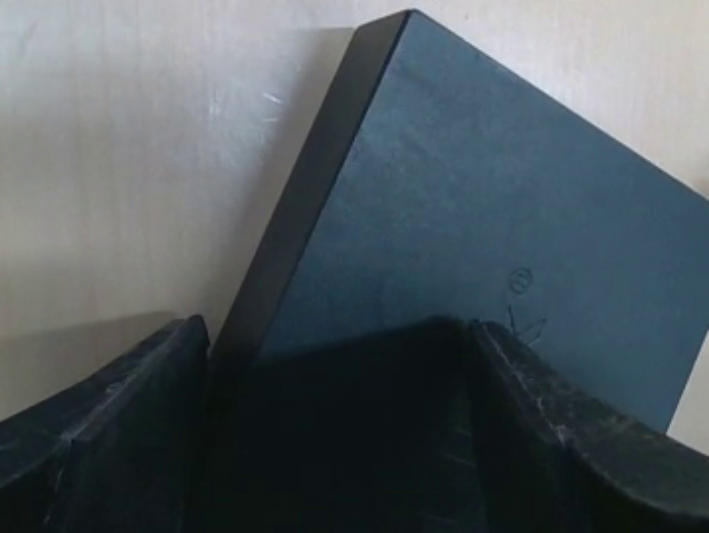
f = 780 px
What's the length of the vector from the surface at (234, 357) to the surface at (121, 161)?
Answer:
42 mm
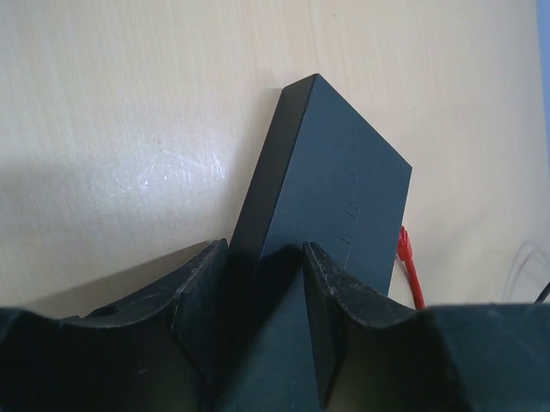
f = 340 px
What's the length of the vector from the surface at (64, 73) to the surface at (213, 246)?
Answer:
80 mm
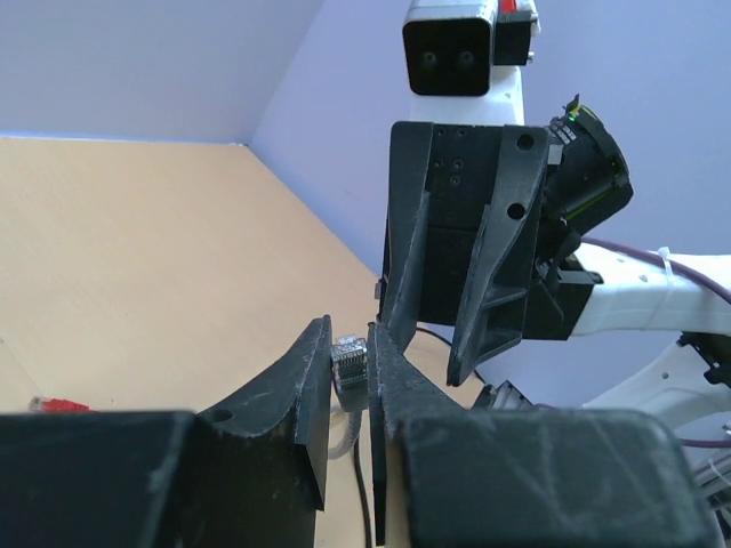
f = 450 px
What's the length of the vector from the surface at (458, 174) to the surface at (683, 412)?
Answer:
376 mm
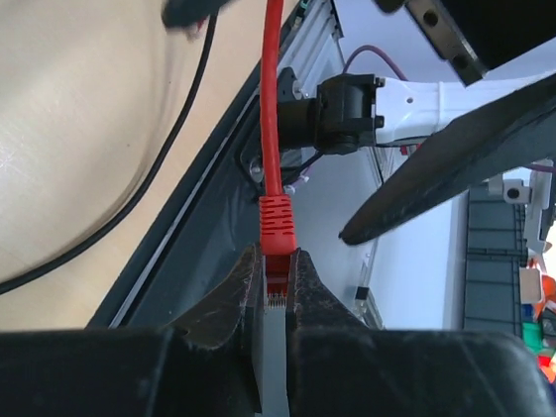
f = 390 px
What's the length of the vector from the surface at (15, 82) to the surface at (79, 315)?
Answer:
162 mm
